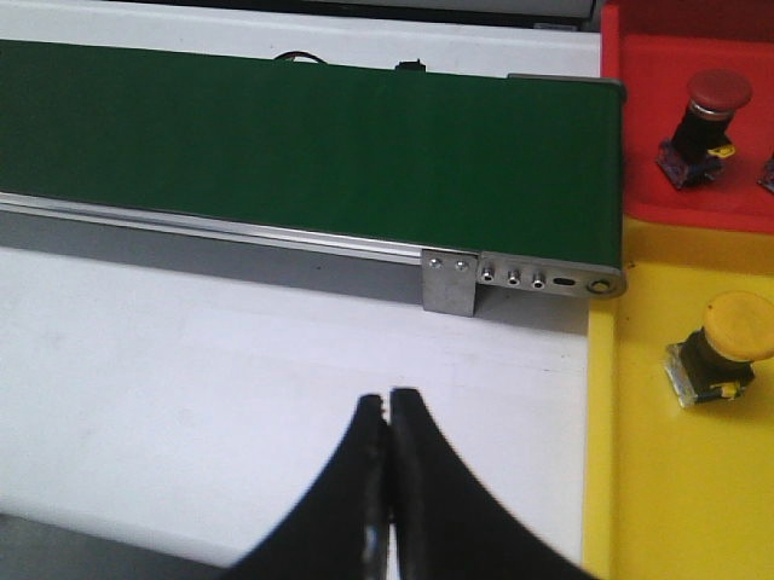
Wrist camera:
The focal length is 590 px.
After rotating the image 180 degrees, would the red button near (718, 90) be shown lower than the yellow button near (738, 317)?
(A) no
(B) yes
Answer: B
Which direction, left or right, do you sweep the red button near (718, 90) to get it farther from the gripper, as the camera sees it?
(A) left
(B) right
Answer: B
